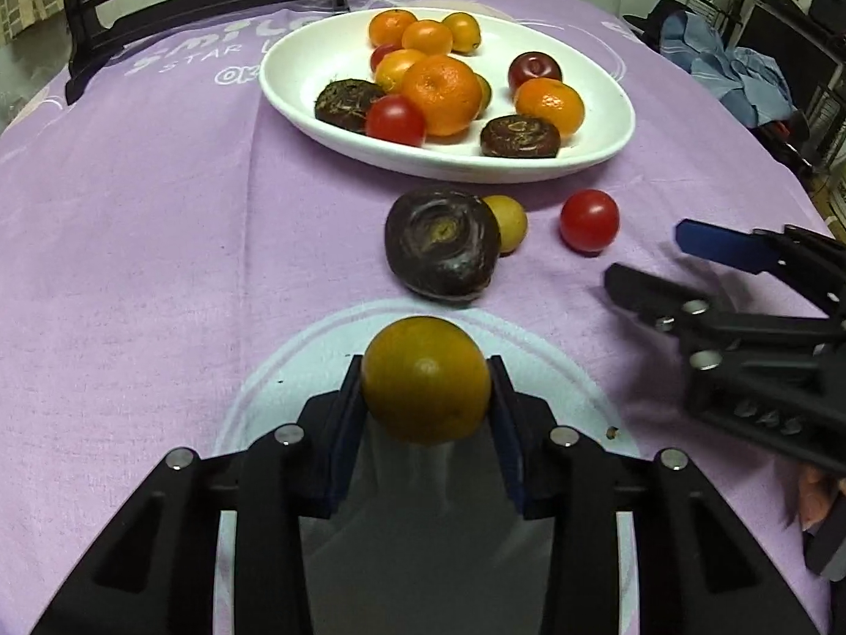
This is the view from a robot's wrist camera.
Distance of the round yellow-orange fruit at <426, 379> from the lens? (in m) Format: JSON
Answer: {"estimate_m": 0.093}
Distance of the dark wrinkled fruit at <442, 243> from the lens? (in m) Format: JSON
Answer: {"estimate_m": 0.135}
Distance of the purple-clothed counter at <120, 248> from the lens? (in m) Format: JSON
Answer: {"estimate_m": 0.145}
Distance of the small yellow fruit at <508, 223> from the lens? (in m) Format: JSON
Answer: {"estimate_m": 0.155}
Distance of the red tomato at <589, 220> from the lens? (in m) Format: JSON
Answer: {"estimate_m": 0.157}
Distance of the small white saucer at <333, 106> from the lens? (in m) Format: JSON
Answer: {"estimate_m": 0.181}
